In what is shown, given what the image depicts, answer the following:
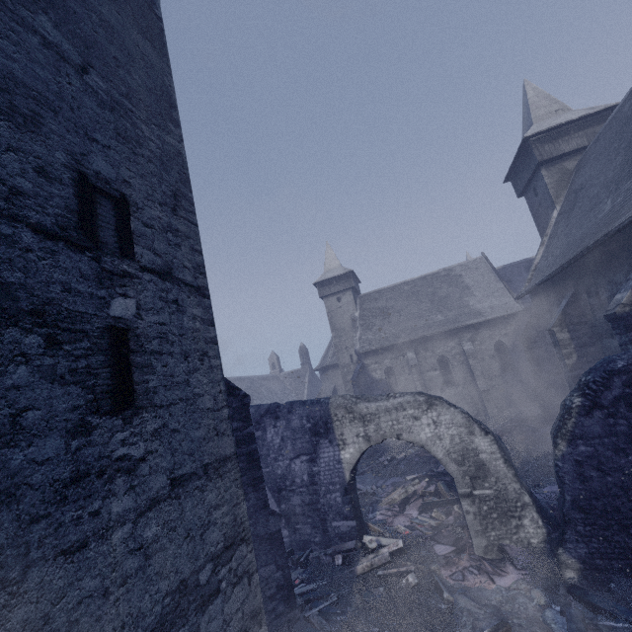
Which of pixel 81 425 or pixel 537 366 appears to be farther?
pixel 537 366

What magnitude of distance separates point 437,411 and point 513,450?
8626 mm

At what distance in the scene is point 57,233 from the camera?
2883 mm

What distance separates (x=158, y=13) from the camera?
19.4 feet

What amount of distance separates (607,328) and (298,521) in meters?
12.4

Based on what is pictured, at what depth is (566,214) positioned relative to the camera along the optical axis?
1504cm

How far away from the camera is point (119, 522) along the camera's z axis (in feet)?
8.76

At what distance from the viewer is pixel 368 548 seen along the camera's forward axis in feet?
26.5

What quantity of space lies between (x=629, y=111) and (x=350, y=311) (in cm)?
2249

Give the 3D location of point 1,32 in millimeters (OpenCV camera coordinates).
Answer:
(-2914, -2630, 2928)

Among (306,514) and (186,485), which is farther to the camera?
(306,514)

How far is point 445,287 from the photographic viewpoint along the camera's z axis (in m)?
28.8

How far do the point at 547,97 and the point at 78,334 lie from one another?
26.0 metres

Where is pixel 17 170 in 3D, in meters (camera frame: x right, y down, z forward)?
(-2.56, -1.25, 2.71)

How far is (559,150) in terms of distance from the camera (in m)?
16.9

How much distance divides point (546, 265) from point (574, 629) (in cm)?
1430

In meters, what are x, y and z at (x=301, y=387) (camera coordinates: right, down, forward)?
(-2.23, 11.14, 49.16)

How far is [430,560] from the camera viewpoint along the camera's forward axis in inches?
305

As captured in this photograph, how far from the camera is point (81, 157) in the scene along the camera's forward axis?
132 inches

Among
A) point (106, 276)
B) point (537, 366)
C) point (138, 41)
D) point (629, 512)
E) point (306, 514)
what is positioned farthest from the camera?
point (537, 366)

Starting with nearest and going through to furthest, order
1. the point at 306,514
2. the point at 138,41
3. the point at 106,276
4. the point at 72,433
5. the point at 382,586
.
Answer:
the point at 72,433, the point at 106,276, the point at 138,41, the point at 382,586, the point at 306,514

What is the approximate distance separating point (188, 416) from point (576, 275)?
14.5 metres

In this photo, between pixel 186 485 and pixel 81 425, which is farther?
pixel 186 485
